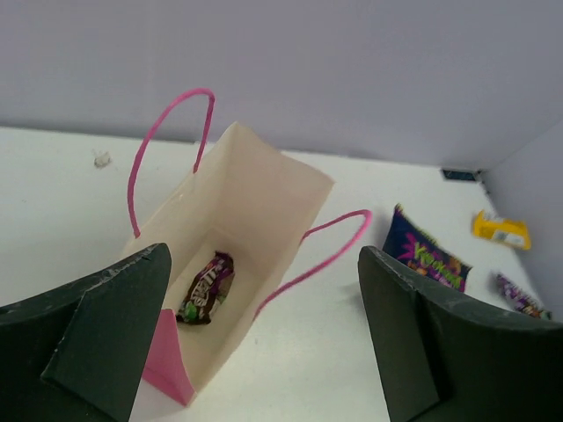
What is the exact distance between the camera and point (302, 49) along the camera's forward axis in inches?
19.38

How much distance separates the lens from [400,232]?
602mm

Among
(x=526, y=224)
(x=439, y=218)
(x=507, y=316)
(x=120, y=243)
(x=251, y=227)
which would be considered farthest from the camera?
(x=526, y=224)

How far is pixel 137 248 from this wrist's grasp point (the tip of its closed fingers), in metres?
0.160

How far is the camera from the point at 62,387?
0.251ft

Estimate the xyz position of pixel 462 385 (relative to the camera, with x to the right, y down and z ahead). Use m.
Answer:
(0.037, 0.034, 0.068)

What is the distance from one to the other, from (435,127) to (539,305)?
40.5 centimetres

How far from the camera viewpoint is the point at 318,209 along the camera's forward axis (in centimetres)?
33.1

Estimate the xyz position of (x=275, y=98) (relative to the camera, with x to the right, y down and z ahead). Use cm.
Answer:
(0.2, -19.1, 57.0)

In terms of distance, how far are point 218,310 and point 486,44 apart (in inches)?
22.43

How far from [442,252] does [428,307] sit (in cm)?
59.4

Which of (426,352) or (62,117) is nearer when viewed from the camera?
(426,352)

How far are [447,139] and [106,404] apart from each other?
78.8 cm

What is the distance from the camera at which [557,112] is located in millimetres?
695

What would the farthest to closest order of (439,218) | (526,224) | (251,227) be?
(526,224) → (439,218) → (251,227)

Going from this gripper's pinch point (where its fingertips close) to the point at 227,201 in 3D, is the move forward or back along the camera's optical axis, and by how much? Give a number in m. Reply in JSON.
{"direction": "forward", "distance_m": 0.298}

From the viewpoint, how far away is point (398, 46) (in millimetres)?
506

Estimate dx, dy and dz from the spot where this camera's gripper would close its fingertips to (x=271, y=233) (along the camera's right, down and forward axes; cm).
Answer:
(0.1, 0.7, 28.0)

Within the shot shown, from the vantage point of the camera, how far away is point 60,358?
76 millimetres

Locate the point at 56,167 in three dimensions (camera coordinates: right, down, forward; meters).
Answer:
(-0.332, -0.071, 0.521)

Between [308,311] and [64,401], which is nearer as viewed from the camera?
[64,401]

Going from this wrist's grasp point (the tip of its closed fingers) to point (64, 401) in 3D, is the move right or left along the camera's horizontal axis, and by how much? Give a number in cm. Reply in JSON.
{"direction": "left", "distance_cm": 4.3}

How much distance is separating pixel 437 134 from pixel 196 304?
22.85 inches

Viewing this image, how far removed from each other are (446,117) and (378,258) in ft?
2.129

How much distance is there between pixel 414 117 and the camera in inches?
25.81

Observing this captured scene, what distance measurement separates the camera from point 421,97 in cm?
60.9

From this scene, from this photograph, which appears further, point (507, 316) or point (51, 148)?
point (51, 148)
